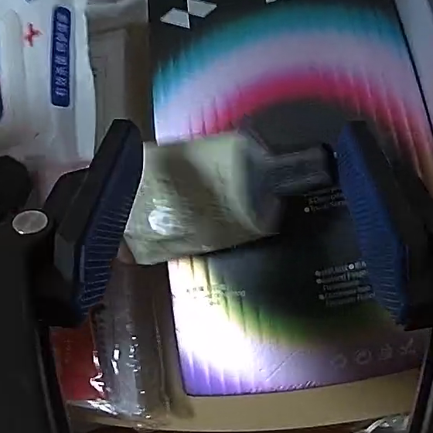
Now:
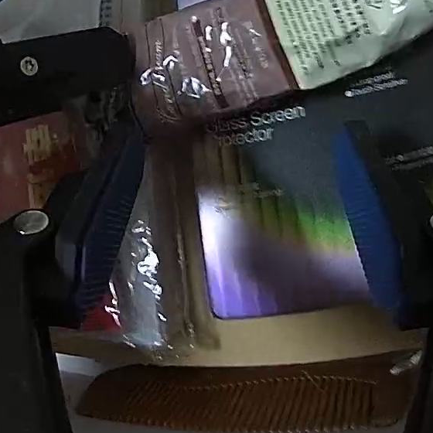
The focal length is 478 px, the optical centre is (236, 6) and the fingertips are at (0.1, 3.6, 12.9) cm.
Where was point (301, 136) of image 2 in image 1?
[262, 248]
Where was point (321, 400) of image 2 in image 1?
out of view
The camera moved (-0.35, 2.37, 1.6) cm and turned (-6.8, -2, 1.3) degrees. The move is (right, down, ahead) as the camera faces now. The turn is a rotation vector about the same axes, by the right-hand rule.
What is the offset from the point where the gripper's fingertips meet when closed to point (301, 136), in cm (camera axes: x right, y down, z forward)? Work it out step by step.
Match in image 1: (262, 248)
Lens distortion: too large to triangulate
Estimated depth ≈ 14.2 cm
Right of the camera ≈ 2.0 cm
Down from the camera ≈ 4.0 cm
From the fingertips = (right, down, depth) − fingertips = (2.0, 4.0, 14.2) − (0.1, 3.6, 12.9) = (1.9, 0.4, 1.3) cm
Is that point where the fingertips would close? maybe
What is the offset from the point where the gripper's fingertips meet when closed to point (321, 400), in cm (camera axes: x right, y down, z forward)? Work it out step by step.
Match in image 1: out of view, so can't triangulate
Estimated depth ≈ 11.6 cm
Right of the camera ≈ 2.8 cm
Down from the camera ≈ 13.0 cm
From the fingertips = (right, down, depth) − fingertips = (2.8, 13.0, 11.6) − (0.1, 3.6, 12.9) = (2.7, 9.4, -1.3) cm
Is that point where the fingertips would close? no
